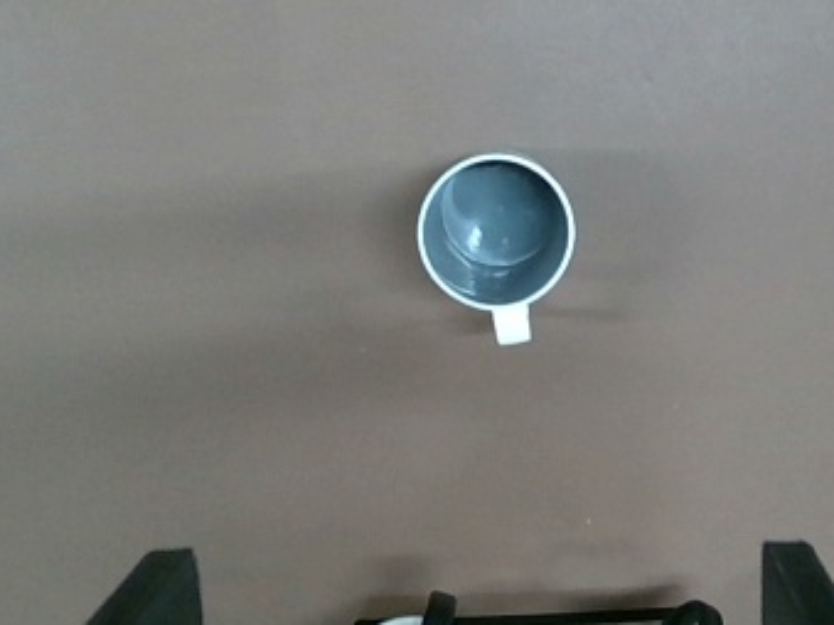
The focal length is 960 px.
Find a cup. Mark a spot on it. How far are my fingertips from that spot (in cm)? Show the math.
Where the fingertips would meet: pixel (482, 562), depth ≈ 16.4 cm
Cup: pixel (498, 225), depth ≈ 59.8 cm
Forward = object depth − fingertip depth = 59.8 − 16.4 = 43.4 cm
Right of the fingertips ≈ -1.9 cm
Down from the fingertips ≈ -5.4 cm
Straight-line distance = √(forward² + right² + down²) = √(43.4² + (-1.9)² + (-5.4)²) = 43.8 cm
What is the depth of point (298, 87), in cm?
58.5
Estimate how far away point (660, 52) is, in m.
0.59
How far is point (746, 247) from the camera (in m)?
0.60
